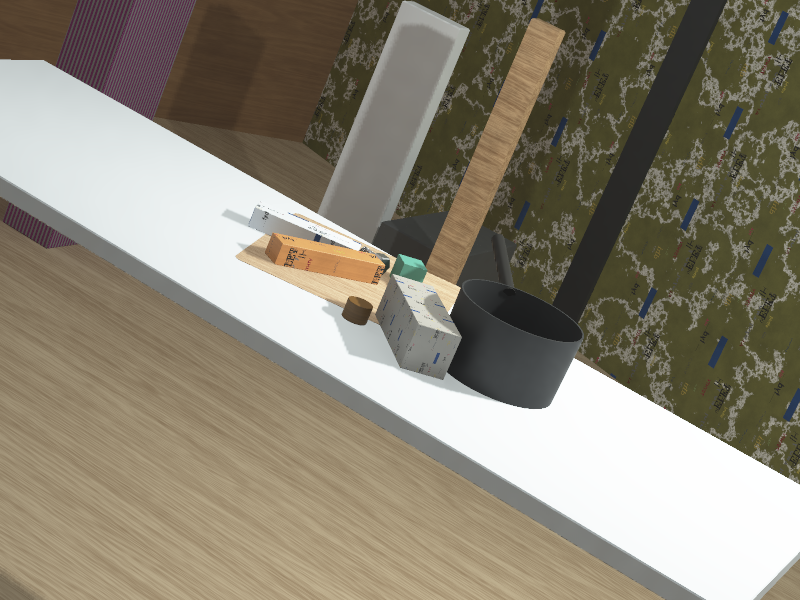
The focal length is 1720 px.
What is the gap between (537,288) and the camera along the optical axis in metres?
6.051

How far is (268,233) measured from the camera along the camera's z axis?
283.2cm

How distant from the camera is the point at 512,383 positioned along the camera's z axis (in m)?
2.528

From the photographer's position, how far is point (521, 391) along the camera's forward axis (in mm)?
2536

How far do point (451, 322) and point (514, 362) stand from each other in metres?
0.112

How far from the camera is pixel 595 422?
8.589 ft

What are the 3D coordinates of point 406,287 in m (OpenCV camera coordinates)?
(0.010, -0.019, 2.616)

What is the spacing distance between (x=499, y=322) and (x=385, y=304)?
21.6 cm

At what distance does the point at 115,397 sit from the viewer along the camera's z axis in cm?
412.5

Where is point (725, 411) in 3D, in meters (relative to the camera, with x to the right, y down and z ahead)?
(1.028, 0.352, 5.445)

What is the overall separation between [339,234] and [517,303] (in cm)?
35.1

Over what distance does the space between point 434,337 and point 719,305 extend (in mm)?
3147

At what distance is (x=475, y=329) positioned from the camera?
2.527 meters

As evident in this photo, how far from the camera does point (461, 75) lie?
639.5cm

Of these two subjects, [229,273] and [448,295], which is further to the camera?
[448,295]

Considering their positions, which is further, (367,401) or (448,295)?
(448,295)

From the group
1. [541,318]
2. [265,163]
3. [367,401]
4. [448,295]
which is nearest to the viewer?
[367,401]
